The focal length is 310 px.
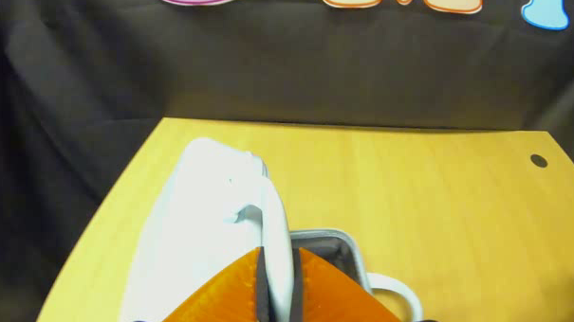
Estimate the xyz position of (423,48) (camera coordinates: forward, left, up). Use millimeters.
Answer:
(558, -295, 262)

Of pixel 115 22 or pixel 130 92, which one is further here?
pixel 130 92

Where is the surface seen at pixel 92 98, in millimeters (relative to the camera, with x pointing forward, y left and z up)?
(691, 534, 178)

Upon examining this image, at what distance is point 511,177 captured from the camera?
0.545 meters

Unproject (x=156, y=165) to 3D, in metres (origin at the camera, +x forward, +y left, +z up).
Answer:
(0.612, 0.281, -0.017)

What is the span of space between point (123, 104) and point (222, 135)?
30.0 cm

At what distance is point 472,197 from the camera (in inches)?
20.43

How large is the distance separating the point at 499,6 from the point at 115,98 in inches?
38.14

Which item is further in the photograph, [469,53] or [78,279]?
[469,53]

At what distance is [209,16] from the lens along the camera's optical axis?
52.0 centimetres

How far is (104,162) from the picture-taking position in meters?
0.870

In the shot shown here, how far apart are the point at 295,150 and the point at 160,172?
0.957ft

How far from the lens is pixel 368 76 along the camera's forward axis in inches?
24.55

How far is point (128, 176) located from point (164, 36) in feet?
1.145

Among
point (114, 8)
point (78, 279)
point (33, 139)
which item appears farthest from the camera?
point (33, 139)

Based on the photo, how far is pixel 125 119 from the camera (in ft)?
2.462

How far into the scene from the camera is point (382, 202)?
0.528m

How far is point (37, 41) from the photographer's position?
52.9cm

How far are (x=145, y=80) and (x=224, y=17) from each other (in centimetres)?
27.1

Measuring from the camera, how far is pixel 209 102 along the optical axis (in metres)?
0.700

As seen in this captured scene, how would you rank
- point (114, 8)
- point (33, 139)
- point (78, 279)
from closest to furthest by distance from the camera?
point (78, 279)
point (114, 8)
point (33, 139)

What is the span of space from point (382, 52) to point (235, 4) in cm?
32.1

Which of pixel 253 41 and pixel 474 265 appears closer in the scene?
pixel 474 265
